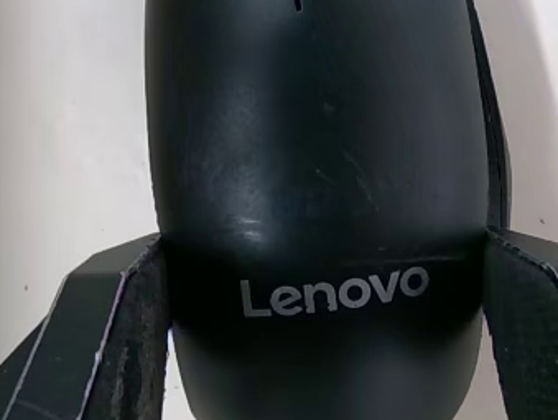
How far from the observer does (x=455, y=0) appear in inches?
4.07

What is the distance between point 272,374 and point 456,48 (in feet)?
0.186

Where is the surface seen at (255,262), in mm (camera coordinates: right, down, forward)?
(-3, 7, 86)

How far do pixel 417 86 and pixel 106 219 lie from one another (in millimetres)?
69

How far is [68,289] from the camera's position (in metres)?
0.072

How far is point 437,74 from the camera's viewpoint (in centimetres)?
9.4

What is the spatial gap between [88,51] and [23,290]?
0.052 m

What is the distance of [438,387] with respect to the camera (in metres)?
0.093

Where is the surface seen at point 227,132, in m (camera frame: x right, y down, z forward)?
(-0.007, -0.011, 0.091)

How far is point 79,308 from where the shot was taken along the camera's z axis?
6.8 cm

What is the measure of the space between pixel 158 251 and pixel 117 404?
3.1cm

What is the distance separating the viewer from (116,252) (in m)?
0.087

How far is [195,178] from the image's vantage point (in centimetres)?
9.2

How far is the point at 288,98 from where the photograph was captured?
3.52 inches

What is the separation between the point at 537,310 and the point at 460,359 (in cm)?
2.1

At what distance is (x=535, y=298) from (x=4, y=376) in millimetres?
60

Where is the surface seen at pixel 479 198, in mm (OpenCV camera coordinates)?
(30, -2, 96)

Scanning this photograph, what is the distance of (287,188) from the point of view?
87 mm
